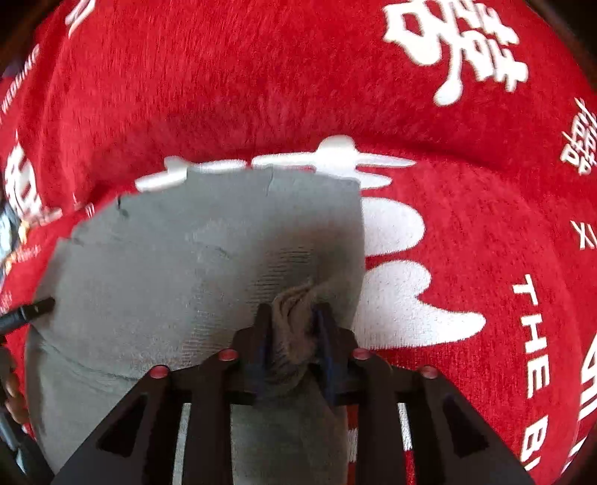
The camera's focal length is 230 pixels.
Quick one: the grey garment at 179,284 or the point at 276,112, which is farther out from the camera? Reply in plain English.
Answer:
The point at 276,112 is the more distant one.
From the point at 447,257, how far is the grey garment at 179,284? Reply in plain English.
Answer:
Roughly 19.3 centimetres.
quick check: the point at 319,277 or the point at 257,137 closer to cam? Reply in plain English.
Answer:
The nearer one is the point at 319,277.
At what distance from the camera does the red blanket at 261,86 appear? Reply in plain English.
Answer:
Maybe 15.7 centimetres.
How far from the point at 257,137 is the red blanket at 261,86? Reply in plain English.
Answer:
Around 6.0 centimetres.
